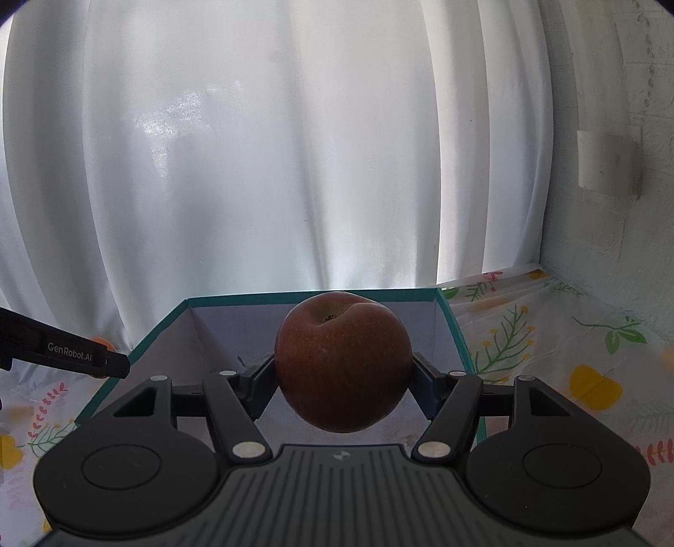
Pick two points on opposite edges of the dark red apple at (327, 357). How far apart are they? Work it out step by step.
Actual size ≈ 5.3 cm
Edges: (276, 340), (408, 386)
Size in the image = √((408 - 276)² + (386 - 340)²) = 140 px
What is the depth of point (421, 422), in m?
0.27
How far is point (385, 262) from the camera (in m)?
0.46
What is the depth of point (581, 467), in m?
0.04
